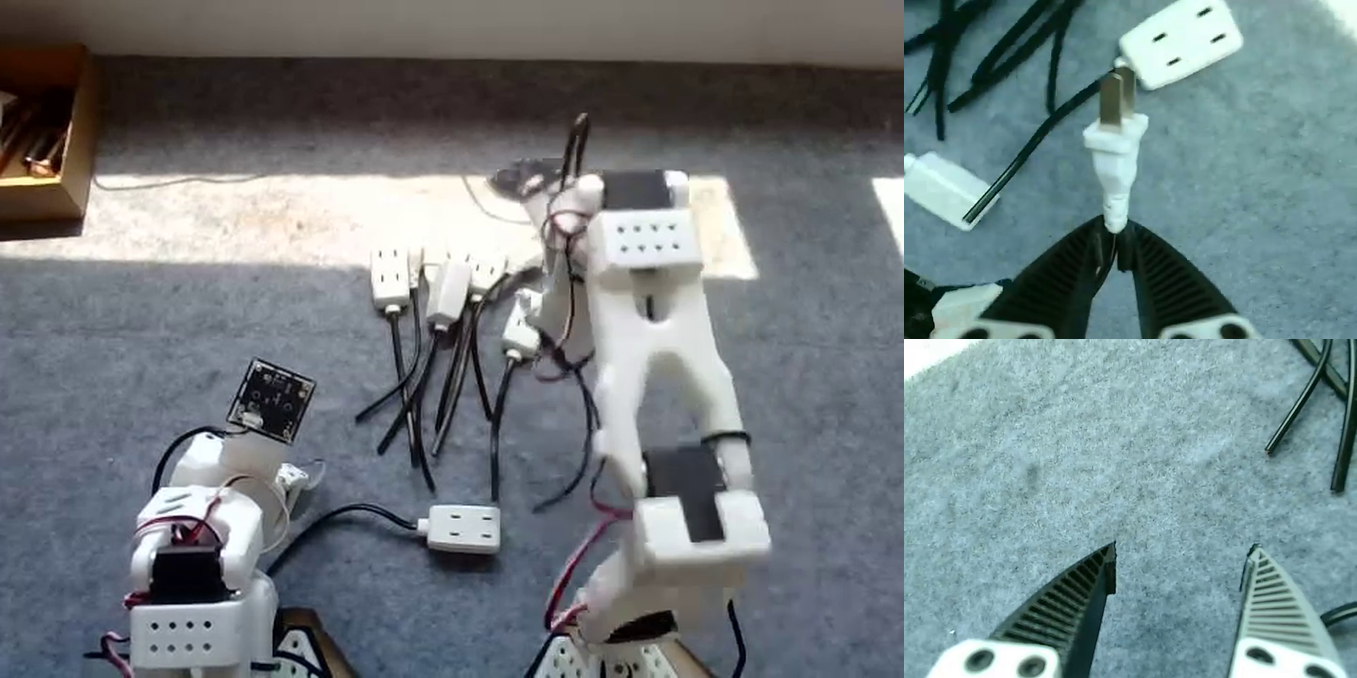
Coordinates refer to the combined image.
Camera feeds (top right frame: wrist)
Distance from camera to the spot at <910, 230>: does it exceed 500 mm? No.
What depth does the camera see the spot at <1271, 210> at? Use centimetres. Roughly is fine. ~20 cm.
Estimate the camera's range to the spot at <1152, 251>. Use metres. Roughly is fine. ~0.11 m.
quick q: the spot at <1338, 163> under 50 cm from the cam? Yes.
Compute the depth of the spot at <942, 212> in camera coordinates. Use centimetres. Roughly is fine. ~20 cm.
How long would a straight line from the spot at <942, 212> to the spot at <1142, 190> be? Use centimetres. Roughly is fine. ~12 cm.
